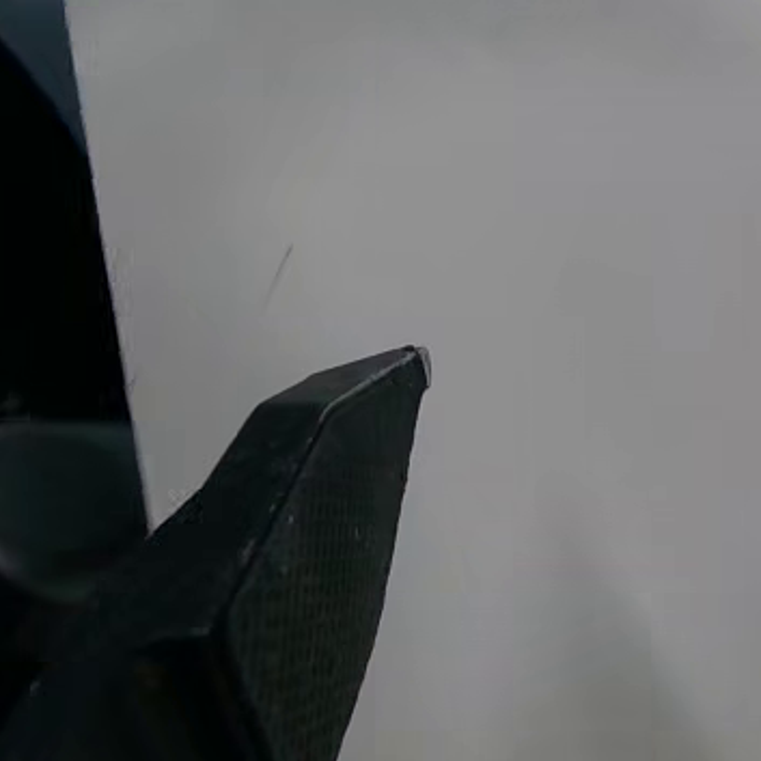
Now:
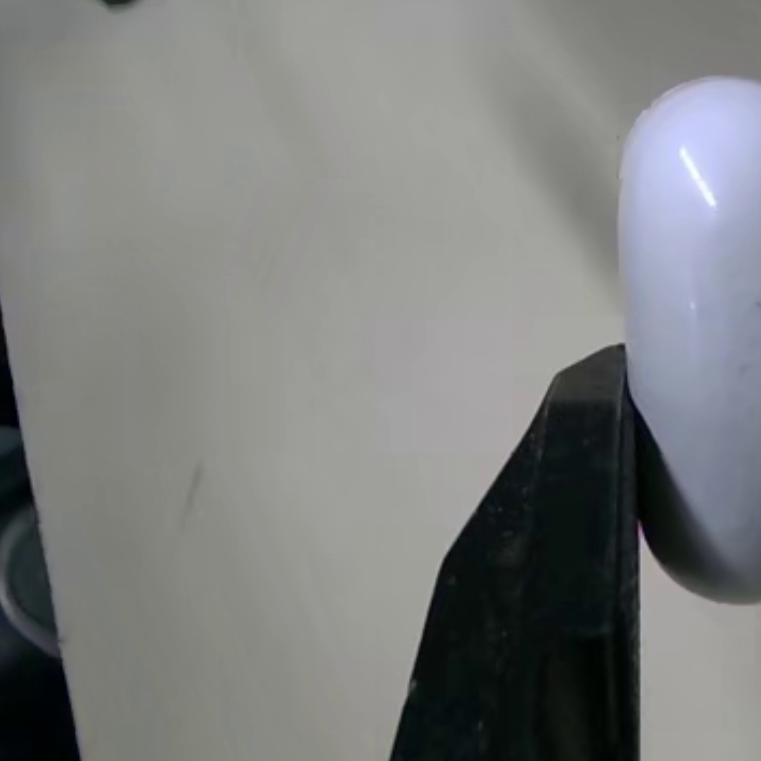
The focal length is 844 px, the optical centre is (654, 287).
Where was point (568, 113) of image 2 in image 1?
[627, 12]
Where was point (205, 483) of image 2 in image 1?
[274, 263]
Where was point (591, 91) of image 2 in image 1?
[646, 0]
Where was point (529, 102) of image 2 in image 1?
[592, 5]
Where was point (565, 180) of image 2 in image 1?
[626, 52]
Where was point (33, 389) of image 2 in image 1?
[99, 201]
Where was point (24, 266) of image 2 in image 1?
[102, 115]
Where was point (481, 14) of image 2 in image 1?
out of view
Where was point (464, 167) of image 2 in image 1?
[536, 44]
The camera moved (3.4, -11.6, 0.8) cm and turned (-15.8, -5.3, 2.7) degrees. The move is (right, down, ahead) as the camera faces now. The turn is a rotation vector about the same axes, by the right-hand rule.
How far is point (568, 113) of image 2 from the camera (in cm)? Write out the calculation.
In image 1: (627, 12)
Lens distortion: small
Corrected for the turn = (627, 12) rotated by (15.8, 5.3, -2.7) degrees = (687, -279)
Shift in y = -279 - 113 = -392 px
Pixels from centre = -279 - 287 = -566 px
Depth = (focal length × move down - pixels from centre × move ahead) / shift = (844 × (-11.6) - (-566) × 0.8) / (-392) = (-9790.4 - (-452.8)) / (-392) = -9337.6 / (-392) = 23.8 cm
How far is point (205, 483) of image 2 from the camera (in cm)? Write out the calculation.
In image 1: (274, 263)
Lens distortion: small
Corrected for the turn = (274, 263) rotated by (15.8, 5.3, -2.7) degrees = (344, 44)
Shift in y = 44 - 483 = -439 px
Pixels from centre = 44 - 287 = -243 px
Depth = (focal length × move down - pixels from centre × move ahead) / shift = (844 × (-11.6) - (-243) × 0.8) / (-439) = (-9790.4 - (-194.4)) / (-439) = -9596 / (-439) = 21.9 cm
